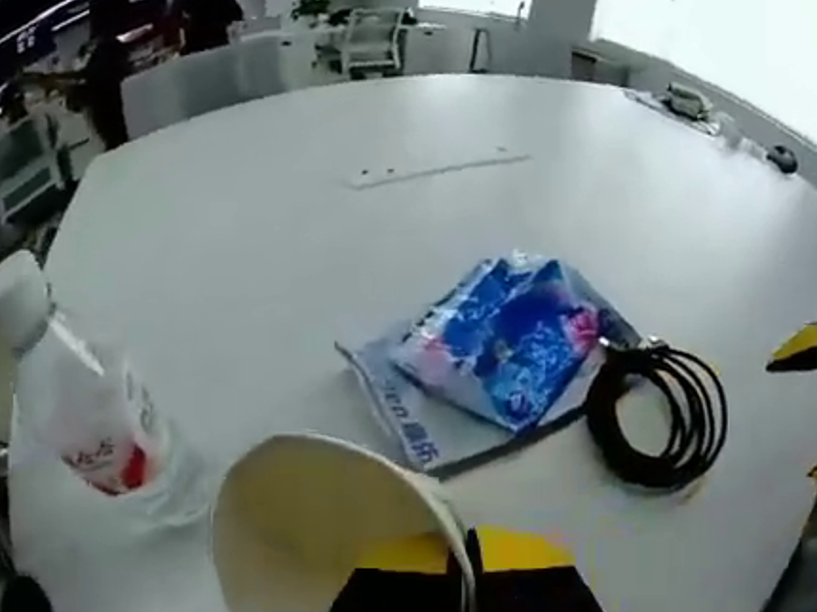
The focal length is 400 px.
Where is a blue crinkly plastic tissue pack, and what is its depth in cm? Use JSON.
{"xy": [502, 344], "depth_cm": 26.9}
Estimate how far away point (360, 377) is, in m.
0.245
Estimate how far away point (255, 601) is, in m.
0.103
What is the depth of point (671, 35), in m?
1.726
